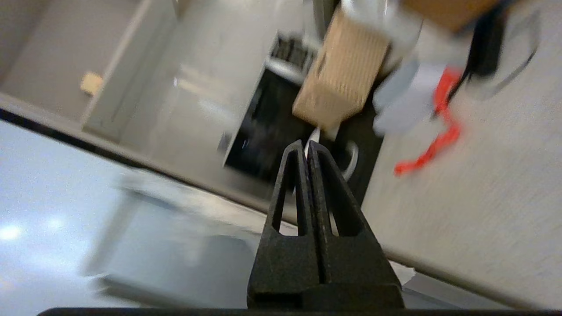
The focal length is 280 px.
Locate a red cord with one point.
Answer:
(449, 136)

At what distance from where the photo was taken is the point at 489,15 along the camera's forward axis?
1.306 feet

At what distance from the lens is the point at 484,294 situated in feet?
0.920

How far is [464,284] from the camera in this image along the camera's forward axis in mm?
302

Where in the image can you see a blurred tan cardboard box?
(344,85)
